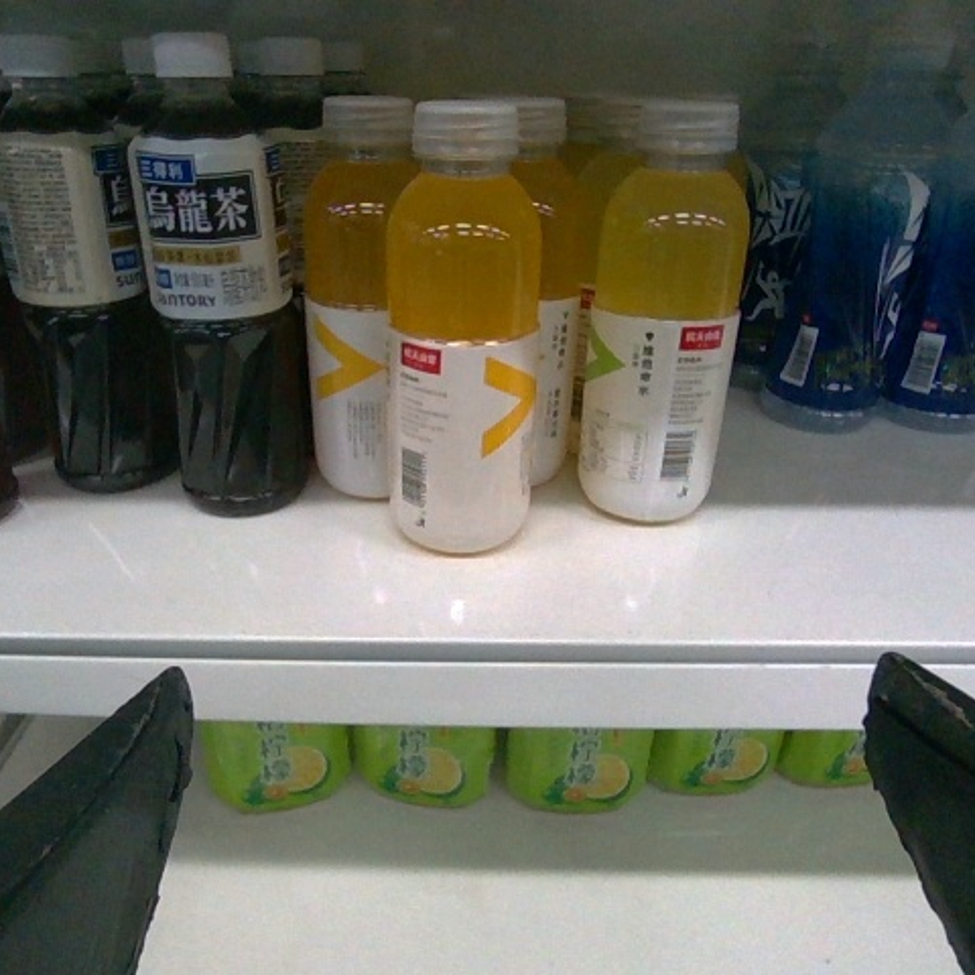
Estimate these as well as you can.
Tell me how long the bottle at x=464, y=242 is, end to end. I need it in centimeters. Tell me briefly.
It comes to about 18.5 cm.

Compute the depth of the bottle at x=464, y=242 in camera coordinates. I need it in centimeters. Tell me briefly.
It's 31.2 cm away.

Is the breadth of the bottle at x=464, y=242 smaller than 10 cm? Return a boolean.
True

